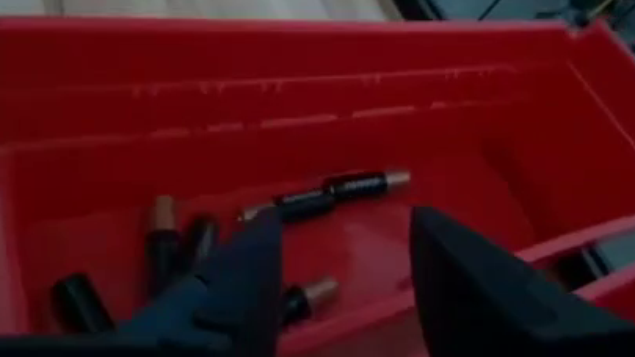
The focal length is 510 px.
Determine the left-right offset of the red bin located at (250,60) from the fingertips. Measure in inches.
Left by 0.9 inches
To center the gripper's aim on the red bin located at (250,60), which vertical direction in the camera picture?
Up
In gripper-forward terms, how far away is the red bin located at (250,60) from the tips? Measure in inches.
~3.4 inches
